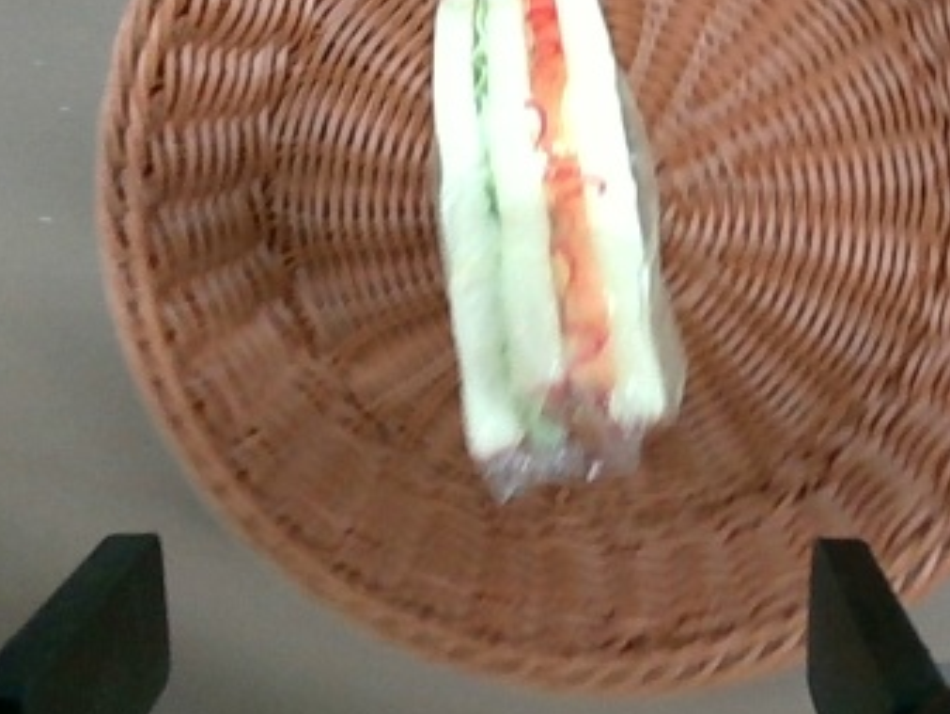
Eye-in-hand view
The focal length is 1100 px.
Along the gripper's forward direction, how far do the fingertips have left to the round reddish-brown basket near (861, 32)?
7.5 inches.
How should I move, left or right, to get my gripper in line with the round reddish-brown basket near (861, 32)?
Right.
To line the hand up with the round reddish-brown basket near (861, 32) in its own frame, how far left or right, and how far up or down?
4.0 inches to the right / 3.0 inches up.
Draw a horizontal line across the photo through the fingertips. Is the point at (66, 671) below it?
Yes.
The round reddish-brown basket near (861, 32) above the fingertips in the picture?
Yes.
